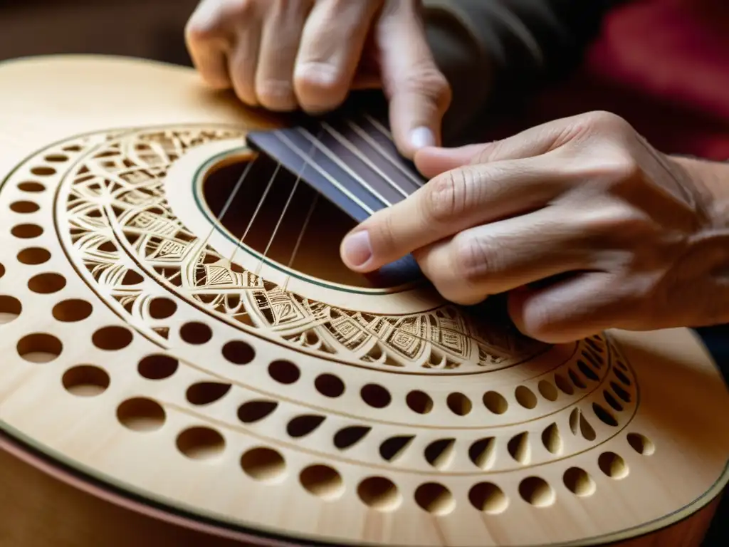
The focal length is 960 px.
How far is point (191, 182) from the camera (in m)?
0.302
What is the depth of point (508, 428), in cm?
24.9
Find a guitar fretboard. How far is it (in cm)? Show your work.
Position in the image: (343, 161)
Edges: (251, 132), (419, 186)
Size in the image = √((419 - 251)² + (186 - 132)²) = 176 px
Actual size ≈ 6.0 cm
Distance = focal length · actual size / size in the image = 960 · 6.0 / 176 = 32.7 cm
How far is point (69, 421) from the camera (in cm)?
22.3
